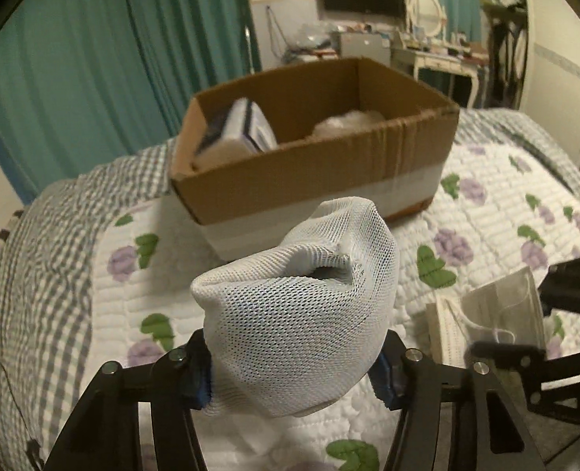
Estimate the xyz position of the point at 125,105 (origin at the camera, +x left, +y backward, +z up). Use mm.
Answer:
(1053, -1134, 849)

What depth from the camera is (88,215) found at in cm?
30.2

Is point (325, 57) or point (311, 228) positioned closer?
point (311, 228)

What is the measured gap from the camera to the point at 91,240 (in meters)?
0.25

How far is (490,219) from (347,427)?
257 mm

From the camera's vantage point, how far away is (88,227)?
0.904 ft

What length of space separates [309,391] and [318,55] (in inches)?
68.77

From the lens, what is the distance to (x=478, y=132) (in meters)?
0.35

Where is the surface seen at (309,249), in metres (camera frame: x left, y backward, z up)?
(-0.005, -0.069, -0.004)

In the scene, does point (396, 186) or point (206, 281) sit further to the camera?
point (396, 186)

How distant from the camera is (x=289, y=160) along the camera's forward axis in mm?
134

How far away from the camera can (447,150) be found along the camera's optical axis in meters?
0.16

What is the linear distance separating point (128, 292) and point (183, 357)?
0.18 metres

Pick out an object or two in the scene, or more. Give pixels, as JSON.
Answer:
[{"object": "rolled white mesh sock", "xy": [296, 316]}]

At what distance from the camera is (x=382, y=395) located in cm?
6.6

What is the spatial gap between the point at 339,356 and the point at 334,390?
1.4cm

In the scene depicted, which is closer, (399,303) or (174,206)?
(399,303)

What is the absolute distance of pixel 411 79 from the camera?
0.18 metres
